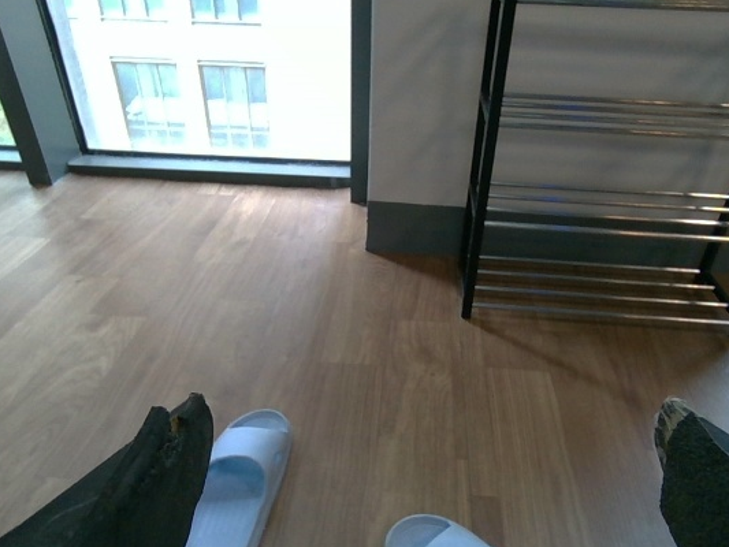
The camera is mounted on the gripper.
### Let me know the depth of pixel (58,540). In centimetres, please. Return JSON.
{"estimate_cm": 6.3}

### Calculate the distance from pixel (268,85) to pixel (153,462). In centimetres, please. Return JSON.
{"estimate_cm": 177.1}

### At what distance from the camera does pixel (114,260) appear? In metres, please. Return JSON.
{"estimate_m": 1.180}

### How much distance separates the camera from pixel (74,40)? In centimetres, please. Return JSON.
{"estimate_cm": 164.4}

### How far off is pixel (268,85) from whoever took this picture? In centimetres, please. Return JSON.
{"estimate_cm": 172.1}

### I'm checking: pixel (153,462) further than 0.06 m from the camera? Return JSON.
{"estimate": true}

